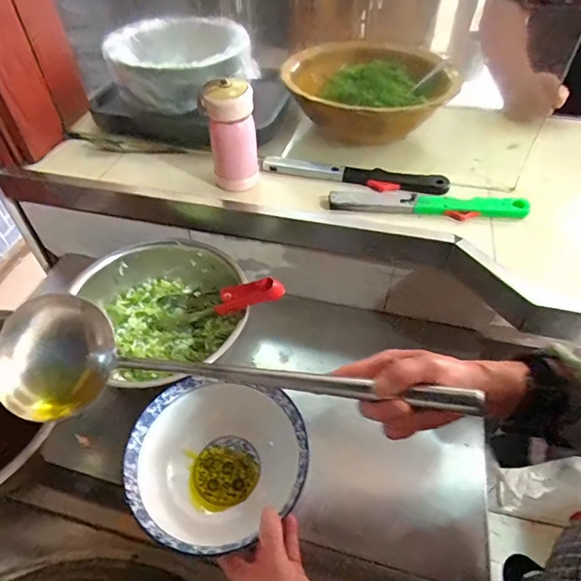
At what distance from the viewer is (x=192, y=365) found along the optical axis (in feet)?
1.461

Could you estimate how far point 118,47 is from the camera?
2.321 ft

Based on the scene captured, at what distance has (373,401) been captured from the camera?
380 millimetres

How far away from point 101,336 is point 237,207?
28.6 cm

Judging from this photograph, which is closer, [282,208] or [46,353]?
[46,353]

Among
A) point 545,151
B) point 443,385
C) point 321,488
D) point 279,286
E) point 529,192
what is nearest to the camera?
point 443,385

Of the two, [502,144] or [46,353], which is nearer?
[46,353]

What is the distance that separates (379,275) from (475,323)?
0.175 meters

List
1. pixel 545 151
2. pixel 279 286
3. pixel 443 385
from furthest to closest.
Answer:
pixel 545 151
pixel 279 286
pixel 443 385

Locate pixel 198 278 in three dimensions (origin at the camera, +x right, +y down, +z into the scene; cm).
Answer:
(-14.8, -2.0, 70.4)

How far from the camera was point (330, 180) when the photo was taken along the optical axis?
68.0cm

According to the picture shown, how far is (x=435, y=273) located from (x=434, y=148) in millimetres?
264

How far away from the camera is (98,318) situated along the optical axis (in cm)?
48.7

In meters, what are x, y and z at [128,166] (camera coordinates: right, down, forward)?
(-0.271, -0.208, 0.731)

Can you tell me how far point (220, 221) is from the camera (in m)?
0.691

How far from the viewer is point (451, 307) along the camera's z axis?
68.7 centimetres

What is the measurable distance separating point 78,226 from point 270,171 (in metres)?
0.359

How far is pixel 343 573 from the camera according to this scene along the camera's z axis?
48.1 centimetres

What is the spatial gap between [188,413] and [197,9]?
217.3 centimetres

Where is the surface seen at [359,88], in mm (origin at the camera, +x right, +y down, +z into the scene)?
(127, -370, 801)

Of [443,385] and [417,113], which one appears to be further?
[417,113]

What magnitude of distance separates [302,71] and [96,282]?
1.549ft

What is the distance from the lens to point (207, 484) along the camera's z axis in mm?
529
